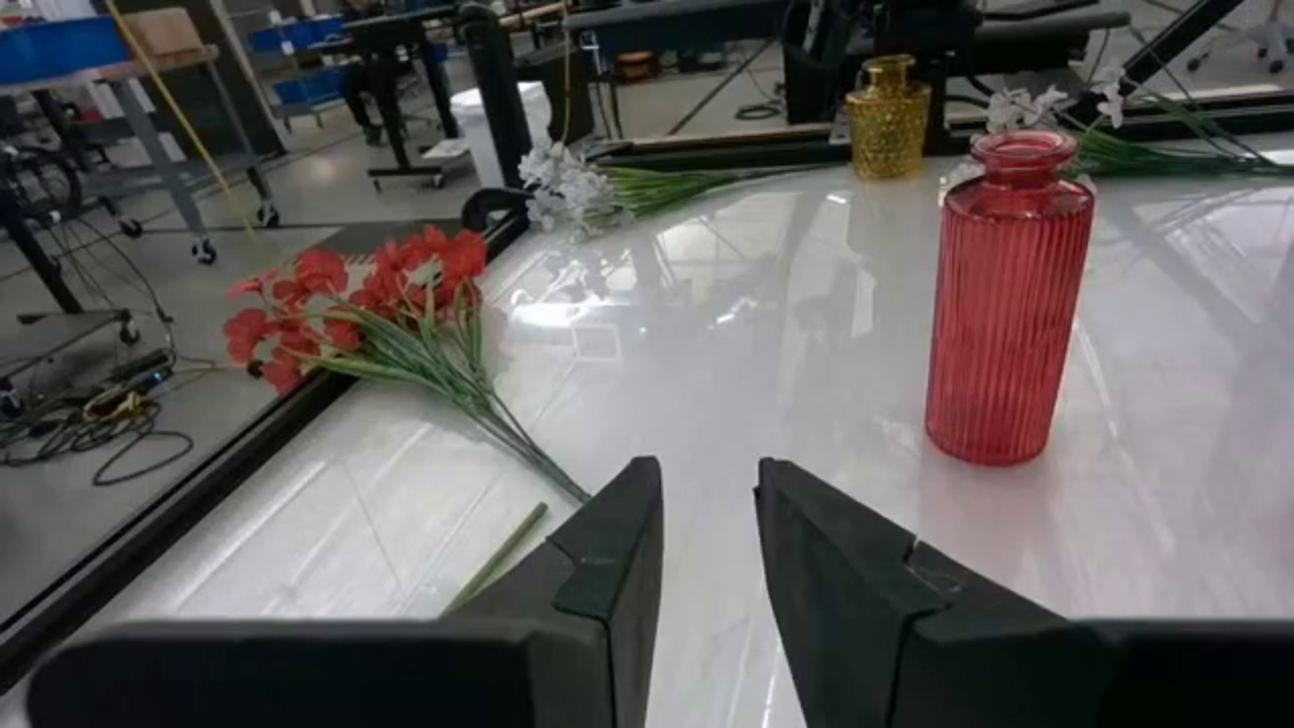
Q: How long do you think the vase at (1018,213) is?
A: 13.6 cm
